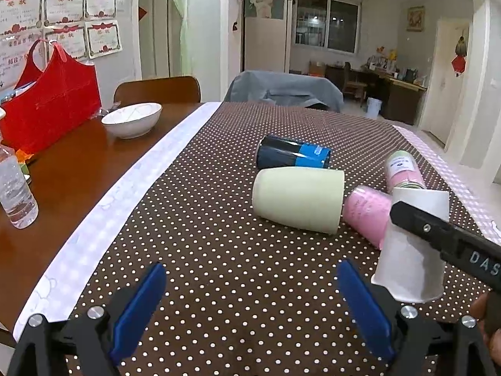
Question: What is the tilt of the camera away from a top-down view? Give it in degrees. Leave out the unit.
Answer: 55

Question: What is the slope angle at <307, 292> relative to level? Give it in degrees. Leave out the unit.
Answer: 0

